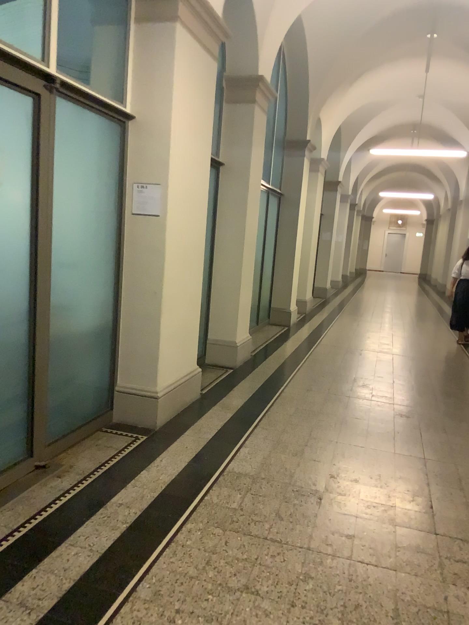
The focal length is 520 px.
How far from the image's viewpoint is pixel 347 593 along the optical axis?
2.15 m

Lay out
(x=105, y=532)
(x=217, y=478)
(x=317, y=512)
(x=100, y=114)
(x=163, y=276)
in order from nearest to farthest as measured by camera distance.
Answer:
(x=105, y=532) → (x=317, y=512) → (x=217, y=478) → (x=100, y=114) → (x=163, y=276)

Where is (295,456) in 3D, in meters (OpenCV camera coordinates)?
(0.41, 1.01, 3.45)

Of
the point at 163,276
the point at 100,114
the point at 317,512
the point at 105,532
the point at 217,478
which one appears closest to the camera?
the point at 105,532

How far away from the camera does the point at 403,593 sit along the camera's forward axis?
218 centimetres

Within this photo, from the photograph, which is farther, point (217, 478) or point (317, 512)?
point (217, 478)

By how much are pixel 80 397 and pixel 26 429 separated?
1.96 ft

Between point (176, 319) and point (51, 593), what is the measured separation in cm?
222

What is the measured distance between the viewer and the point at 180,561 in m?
2.26

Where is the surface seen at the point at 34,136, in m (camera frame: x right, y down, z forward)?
(-1.03, -0.87, 2.68)

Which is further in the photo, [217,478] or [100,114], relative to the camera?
[100,114]

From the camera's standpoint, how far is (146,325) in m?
3.81

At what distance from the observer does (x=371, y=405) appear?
15.1 feet

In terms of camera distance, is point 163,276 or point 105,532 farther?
point 163,276

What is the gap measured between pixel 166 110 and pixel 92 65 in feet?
1.72

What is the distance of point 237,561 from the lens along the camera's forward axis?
7.51 feet

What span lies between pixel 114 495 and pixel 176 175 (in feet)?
6.98

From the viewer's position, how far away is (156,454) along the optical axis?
3.32 metres

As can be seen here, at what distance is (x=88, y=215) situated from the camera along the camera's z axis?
10.9 feet

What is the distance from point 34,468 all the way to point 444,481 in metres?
2.47

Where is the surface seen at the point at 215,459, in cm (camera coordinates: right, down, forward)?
(-12, 99, 333)

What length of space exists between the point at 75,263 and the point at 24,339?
0.62m

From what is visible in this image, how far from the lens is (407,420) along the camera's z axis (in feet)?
14.1
